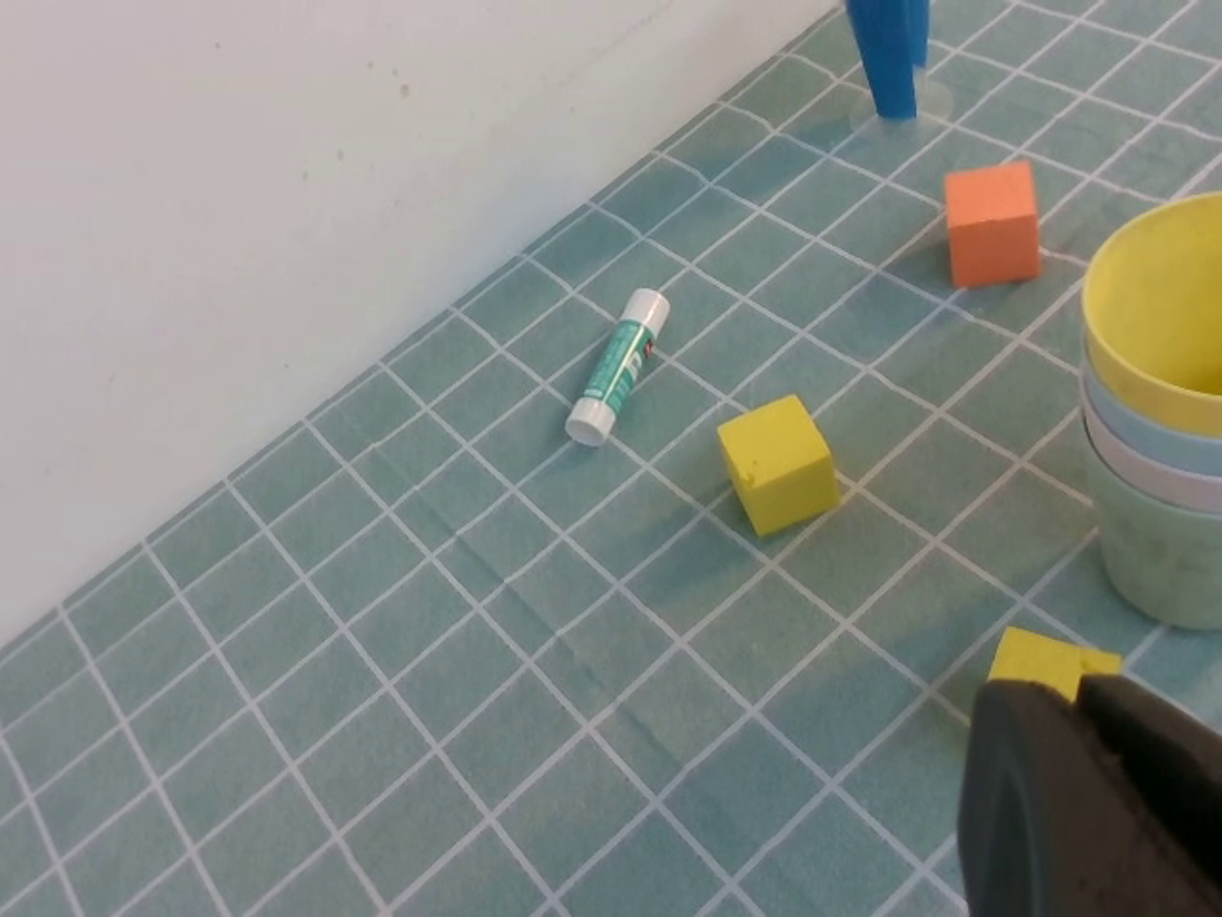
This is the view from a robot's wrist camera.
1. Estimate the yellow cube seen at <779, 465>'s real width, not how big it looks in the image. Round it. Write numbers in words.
Four centimetres.
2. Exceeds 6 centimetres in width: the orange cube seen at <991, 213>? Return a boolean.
False
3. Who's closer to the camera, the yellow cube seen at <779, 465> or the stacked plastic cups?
The stacked plastic cups.
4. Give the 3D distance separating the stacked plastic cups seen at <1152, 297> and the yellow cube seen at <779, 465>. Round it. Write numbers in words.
Fourteen centimetres.
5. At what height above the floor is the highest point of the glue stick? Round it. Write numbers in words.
Two centimetres.
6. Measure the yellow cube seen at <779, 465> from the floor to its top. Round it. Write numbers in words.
Four centimetres.
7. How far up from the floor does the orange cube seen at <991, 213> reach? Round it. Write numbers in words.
Four centimetres.
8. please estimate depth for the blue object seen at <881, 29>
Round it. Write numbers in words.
Fifty-five centimetres.
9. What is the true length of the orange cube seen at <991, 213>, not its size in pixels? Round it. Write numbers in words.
Five centimetres.
